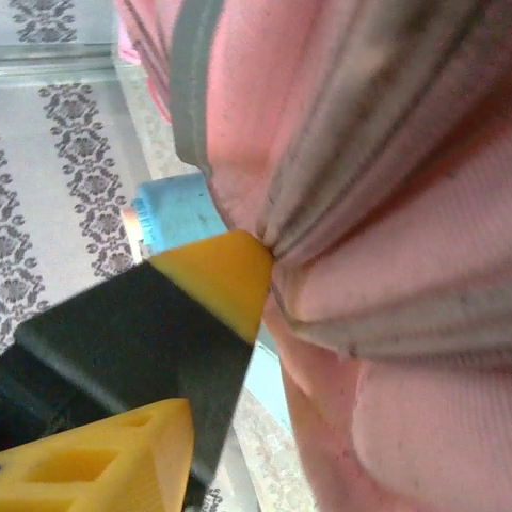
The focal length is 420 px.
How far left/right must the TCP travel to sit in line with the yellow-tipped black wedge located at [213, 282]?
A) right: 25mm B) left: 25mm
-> B
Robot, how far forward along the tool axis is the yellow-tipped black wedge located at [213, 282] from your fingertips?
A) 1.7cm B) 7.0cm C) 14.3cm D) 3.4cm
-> D
